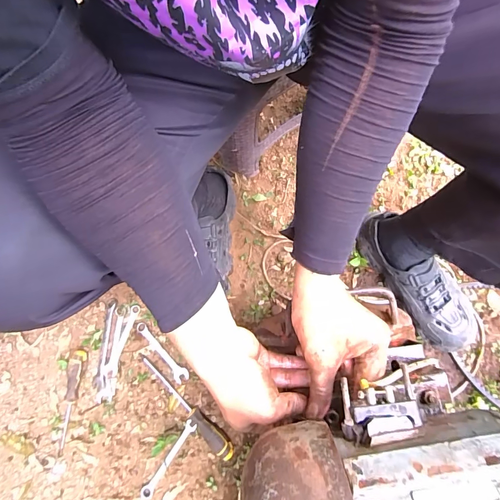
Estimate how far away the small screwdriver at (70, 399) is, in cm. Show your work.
Opposite edges: (84, 349), (58, 456)
True size parallel to the image plane ≈ 21.6 cm
Size in the image = √((84 - 58)² + (456 - 349)²) = 110 px
Focal length ≈ 340 px
Distance = focal length · true size / size in the image = 340 · 21.6 / 110 = 66.8 cm
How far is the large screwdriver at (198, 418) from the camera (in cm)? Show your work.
Opposite edges: (146, 357), (225, 460)
True size parallel to the image plane ≈ 25.4 cm
Size in the image = √((225 - 146)² + (460 - 357)²) = 130 px
Distance = focal length · true size / size in the image = 340 · 25.4 / 130 = 66.4 cm
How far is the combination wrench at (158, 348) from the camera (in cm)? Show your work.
Opposite edges: (140, 322), (185, 381)
True size parallel to the image plane ≈ 15.3 cm
Size in the image = √((185 - 140)² + (381 - 322)²) = 74 px
Distance = focal length · true size / size in the image = 340 · 15.3 / 74 = 70.3 cm
